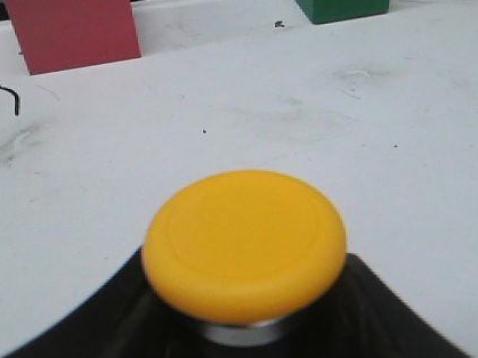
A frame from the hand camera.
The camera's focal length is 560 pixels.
the button at column 244, row 249 width (real)	3.8 cm
depth to the button at column 244, row 249	10.0 cm
